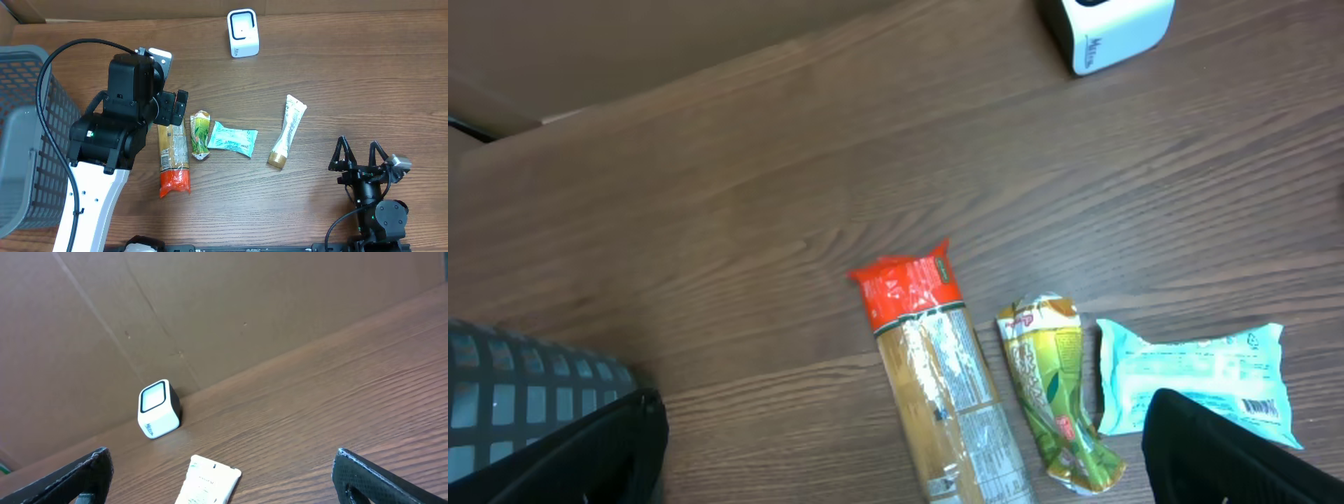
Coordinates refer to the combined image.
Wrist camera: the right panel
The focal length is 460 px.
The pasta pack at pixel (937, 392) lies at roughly 35.1 centimetres from the camera.
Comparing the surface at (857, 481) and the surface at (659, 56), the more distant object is the surface at (659, 56).
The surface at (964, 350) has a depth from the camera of 36.3 centimetres.
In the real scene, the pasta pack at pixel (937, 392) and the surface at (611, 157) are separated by 48.7 centimetres, point to point.
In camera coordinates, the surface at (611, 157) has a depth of 55.3 centimetres.
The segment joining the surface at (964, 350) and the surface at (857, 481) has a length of 14.6 centimetres.
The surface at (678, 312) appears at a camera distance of 46.8 centimetres.
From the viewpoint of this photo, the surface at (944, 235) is 42.8 centimetres away.
